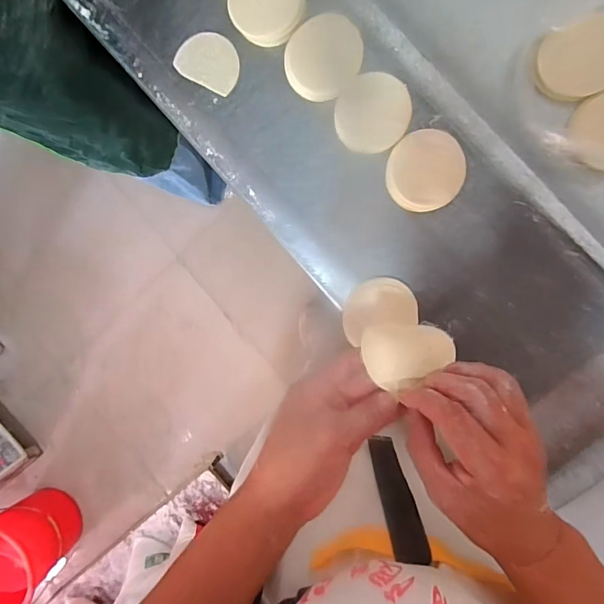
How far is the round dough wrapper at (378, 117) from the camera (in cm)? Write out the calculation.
Edges: (373, 71), (373, 154)
Real span ~ 9.5 cm
Span in the image = 154 - 71 = 83 px
Focal length ~ 420 px
Depth = focal length * real span / span in the image = 420 * 9.5 / 83 = 48.1 cm
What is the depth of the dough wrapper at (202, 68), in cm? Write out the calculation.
Edges: (179, 47), (238, 78)
Real span ~ 8.3 cm
Span in the image = sqrt((238 - 179)**2 + (78 - 47)**2) = 67 px
Depth = focal length * real span / span in the image = 420 * 8.3 / 67 = 52.0 cm
